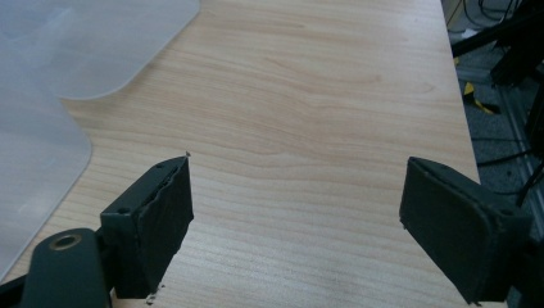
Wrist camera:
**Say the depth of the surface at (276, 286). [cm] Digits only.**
14.1

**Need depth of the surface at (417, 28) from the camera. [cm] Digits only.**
27.5

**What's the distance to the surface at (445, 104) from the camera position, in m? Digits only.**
0.216

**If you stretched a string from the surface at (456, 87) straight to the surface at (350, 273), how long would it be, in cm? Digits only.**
18.0

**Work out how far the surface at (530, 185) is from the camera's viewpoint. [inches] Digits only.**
29.5

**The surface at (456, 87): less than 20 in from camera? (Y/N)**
Y

